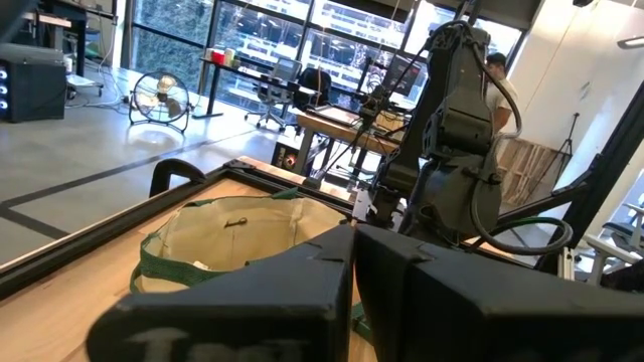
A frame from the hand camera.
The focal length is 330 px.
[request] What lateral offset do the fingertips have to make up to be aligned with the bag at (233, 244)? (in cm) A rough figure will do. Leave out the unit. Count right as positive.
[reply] -11
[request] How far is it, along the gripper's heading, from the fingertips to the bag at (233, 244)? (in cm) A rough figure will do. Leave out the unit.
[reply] 21
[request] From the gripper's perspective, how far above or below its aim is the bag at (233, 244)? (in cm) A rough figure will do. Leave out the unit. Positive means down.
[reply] 13
